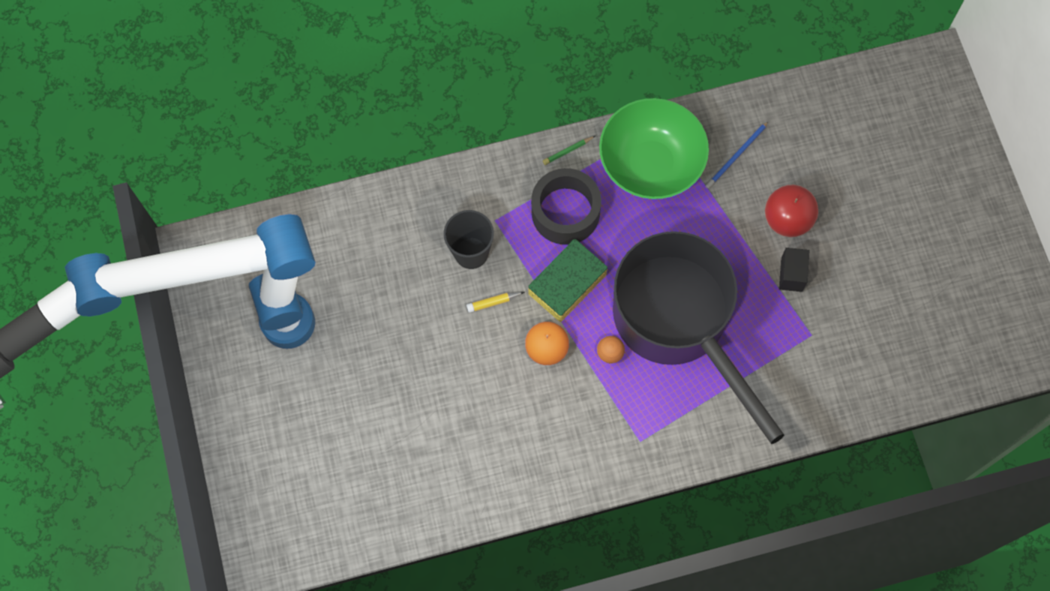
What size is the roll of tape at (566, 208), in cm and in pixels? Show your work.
True size ~ 11.2 cm
Opposite edges: (566, 168), (566, 244)
Size in pixels = 244 - 168 = 76 px
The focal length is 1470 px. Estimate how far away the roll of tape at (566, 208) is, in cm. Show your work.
Distance = focal length * true size / size in pixels = 1470 * 11.2 / 76 = 216.6 cm
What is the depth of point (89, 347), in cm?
306.5
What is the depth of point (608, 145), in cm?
217.2
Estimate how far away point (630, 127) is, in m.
2.19
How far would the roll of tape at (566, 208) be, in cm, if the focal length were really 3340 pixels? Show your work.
Distance = focal length * true size / size in pixels = 3340 * 11.2 / 76 = 492.2 cm
